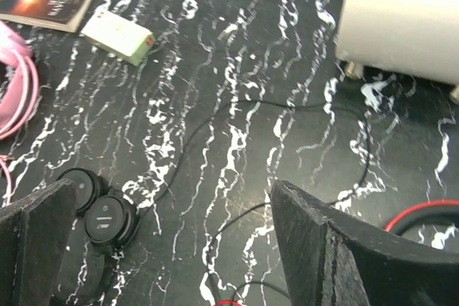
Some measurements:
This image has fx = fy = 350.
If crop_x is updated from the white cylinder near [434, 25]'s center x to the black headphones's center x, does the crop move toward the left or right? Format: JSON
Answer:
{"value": "left"}
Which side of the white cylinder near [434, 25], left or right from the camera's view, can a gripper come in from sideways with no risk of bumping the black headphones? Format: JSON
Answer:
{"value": "right"}
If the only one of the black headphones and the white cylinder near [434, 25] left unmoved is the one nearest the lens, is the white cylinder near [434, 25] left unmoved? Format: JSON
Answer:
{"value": "yes"}
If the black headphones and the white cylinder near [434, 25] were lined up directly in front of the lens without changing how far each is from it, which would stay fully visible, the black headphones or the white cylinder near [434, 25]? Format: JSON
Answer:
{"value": "the white cylinder"}
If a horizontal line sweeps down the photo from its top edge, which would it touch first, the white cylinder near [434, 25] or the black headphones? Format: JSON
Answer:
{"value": "the white cylinder"}
